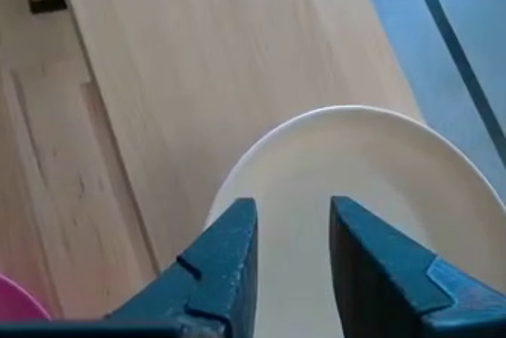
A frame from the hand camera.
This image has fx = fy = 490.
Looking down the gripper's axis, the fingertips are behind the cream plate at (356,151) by 15.2 centimeters.
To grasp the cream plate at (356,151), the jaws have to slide right.
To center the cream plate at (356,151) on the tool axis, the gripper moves 4.7 centimeters to the right and 4.6 centimeters down.
